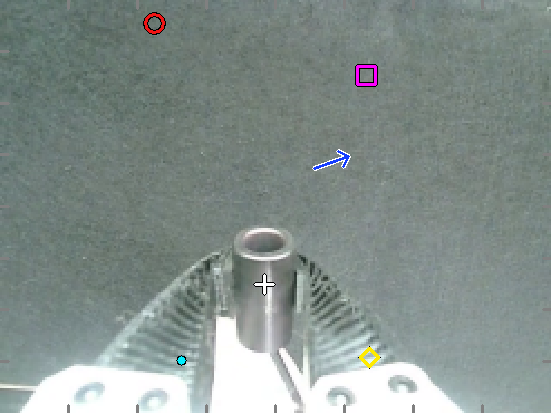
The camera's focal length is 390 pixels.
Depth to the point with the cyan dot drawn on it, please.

8.6 centimetres

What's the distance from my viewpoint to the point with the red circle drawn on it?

20.8 centimetres

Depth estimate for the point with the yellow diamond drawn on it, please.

8.6 centimetres

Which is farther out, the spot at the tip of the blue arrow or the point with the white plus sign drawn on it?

The spot at the tip of the blue arrow

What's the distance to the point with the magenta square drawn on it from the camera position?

22.0 centimetres

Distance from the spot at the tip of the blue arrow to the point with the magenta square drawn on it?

4.6 centimetres

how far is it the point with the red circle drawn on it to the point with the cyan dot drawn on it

18.3 centimetres

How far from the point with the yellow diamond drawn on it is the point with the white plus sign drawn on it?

4.0 centimetres

